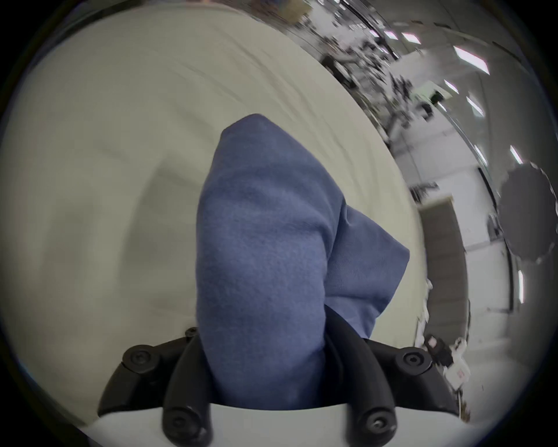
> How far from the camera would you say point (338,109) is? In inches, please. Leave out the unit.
14.5
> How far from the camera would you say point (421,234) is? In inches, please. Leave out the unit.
34.3
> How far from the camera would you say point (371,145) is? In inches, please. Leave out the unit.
18.7
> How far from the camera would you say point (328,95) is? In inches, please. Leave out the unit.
14.1
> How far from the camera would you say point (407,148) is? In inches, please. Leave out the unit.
100.8
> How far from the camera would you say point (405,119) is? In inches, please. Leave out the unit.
64.0
